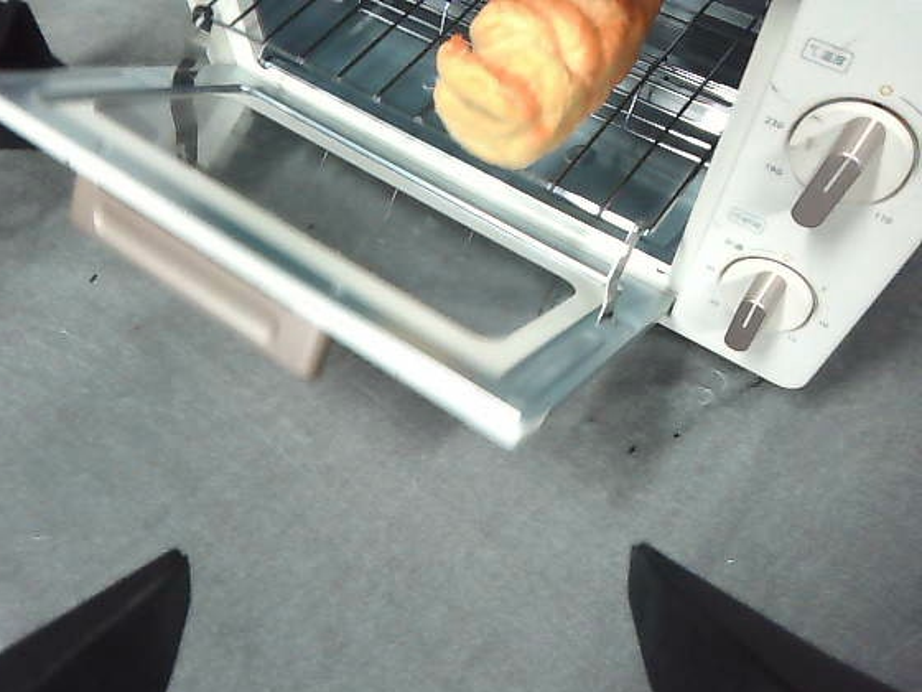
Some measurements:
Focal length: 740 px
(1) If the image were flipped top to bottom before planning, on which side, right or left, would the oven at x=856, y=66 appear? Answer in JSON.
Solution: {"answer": "right"}
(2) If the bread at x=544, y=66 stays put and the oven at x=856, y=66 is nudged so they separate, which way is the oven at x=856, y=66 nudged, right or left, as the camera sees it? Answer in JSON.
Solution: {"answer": "right"}
